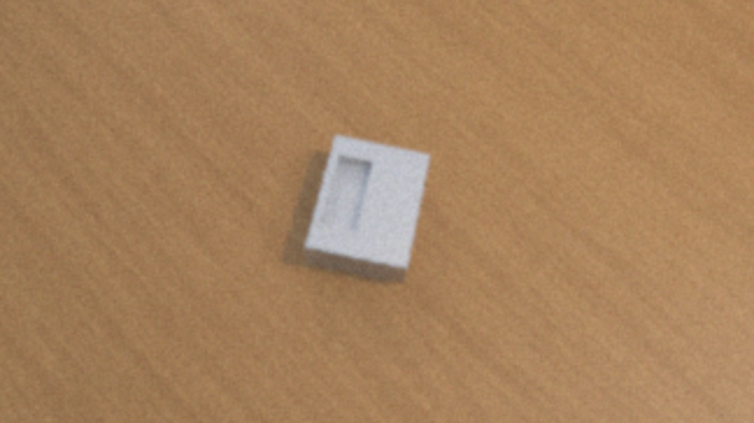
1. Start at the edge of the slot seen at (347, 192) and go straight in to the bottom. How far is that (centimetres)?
approx. 0.8 centimeters
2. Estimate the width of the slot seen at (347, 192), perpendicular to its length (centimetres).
approx. 2.1 centimeters
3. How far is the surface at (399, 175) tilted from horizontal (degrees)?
approx. 0 deg
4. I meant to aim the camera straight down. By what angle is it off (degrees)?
approx. 26 deg
